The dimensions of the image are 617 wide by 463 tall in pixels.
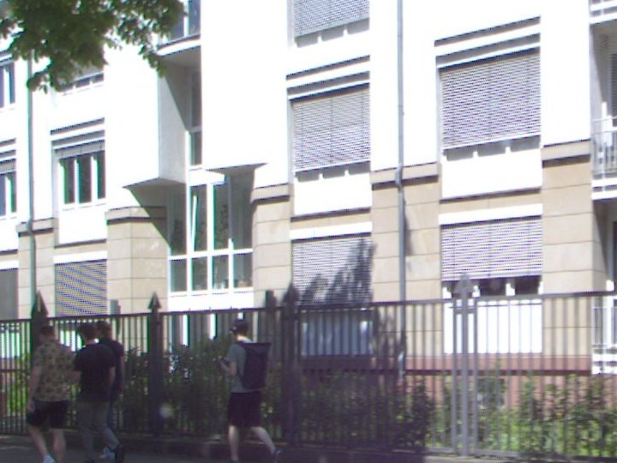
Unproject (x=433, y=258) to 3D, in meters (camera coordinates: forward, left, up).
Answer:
(16.41, -2.45, -0.50)

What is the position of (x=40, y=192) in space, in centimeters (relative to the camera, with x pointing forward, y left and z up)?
(2449, 715, 92)

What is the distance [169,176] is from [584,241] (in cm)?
1071

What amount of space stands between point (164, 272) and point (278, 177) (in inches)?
180

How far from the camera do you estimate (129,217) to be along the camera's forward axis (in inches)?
869

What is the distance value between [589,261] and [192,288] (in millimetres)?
10500

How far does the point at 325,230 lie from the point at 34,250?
992cm

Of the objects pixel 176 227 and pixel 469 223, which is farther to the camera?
pixel 176 227

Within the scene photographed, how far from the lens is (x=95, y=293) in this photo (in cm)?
2294

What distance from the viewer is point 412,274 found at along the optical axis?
54.8 feet

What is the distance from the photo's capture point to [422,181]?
1675 centimetres

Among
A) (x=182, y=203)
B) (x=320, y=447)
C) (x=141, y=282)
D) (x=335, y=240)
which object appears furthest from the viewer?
(x=182, y=203)

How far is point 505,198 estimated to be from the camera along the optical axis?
51.0ft

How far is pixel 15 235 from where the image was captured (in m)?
25.5

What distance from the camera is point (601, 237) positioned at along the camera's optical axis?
48.2 ft

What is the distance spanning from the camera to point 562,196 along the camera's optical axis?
14849mm

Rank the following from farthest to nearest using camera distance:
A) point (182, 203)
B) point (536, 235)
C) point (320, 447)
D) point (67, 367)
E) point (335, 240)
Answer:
point (182, 203), point (335, 240), point (536, 235), point (320, 447), point (67, 367)

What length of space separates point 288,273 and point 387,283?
2.62m

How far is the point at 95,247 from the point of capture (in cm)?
2293

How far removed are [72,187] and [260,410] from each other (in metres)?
19.0

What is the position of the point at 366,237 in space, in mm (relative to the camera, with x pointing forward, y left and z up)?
(17541, -1224, -126)

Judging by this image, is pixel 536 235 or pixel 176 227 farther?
pixel 176 227

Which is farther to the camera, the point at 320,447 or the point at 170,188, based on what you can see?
the point at 170,188
